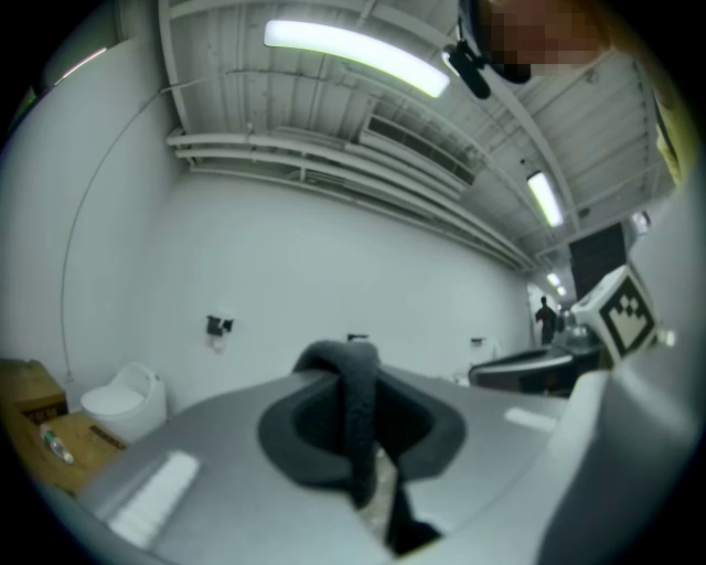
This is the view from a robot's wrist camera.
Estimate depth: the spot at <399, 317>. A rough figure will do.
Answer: Its depth is about 1.6 m.
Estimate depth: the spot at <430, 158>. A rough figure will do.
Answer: Its depth is about 1.2 m.
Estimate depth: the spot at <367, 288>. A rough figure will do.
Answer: Its depth is about 1.5 m.
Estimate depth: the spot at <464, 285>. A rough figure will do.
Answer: Its depth is about 2.1 m.
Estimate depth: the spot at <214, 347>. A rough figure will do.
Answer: Its depth is about 1.0 m.
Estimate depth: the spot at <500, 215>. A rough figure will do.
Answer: Its depth is about 2.0 m.
